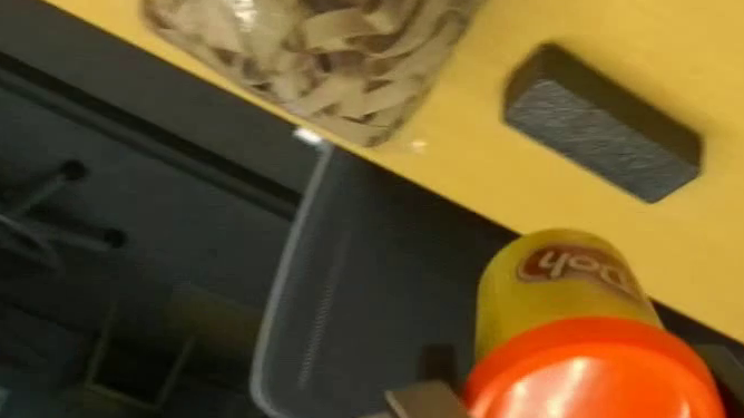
How wide is the dark block from the gripper's point of view? Don't use digits.
Answer: Fifty-four millimetres.
Give me a length estimate for the dark block. Don't use digits.
Answer: One hundred thirty millimetres.
How far are the orange lid @ (593, 396) and the dark block @ (573, 109) from each other? Don't use digits.
Answer: Three hundred sixty-one millimetres.
How do the dark block and the orange lid compare, which is closer to the camera?
Answer: The orange lid.
